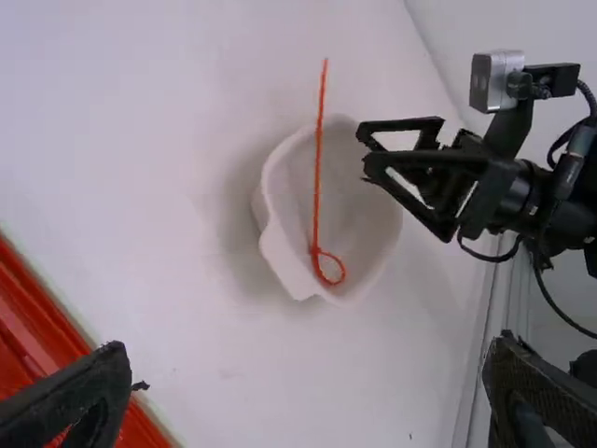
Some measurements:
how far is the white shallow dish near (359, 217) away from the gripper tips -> 32.1 cm.
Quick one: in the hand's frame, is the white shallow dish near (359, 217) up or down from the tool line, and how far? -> Down: 9.6 cm.
